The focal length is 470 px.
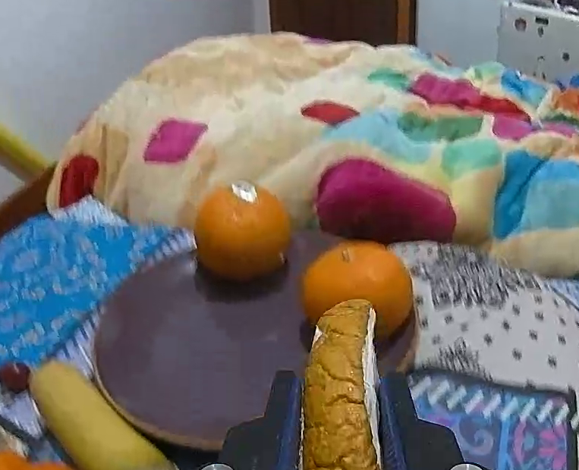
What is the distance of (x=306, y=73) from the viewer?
890mm

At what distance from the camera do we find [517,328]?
26.0cm

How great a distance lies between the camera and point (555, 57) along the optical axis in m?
1.365

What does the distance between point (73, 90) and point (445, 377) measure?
1692 mm

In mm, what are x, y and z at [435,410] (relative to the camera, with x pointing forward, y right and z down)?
(222, 74, 90)

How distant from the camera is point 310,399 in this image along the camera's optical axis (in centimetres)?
10.6

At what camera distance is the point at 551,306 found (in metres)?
0.275

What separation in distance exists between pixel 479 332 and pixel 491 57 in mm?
1895

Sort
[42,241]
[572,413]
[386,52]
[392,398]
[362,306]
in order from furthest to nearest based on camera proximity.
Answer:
[386,52] → [42,241] → [572,413] → [362,306] → [392,398]

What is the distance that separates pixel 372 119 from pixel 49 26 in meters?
1.343

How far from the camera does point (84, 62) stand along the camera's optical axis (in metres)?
1.558

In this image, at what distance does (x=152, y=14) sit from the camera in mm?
1858

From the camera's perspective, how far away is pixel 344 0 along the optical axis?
2.454 metres

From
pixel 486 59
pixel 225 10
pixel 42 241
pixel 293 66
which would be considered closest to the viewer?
pixel 42 241

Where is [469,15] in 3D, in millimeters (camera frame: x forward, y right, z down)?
(1749, 740, -957)

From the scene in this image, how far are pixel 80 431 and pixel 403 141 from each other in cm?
51.0

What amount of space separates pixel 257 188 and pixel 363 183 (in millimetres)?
188

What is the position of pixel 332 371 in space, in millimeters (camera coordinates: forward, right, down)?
(110, 10, 33)

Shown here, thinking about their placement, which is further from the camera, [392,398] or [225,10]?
[225,10]

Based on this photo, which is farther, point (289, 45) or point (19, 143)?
point (19, 143)

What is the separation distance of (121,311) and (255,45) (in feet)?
2.605

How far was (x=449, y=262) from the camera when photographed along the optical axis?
1.069 feet

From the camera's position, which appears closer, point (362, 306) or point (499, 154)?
point (362, 306)
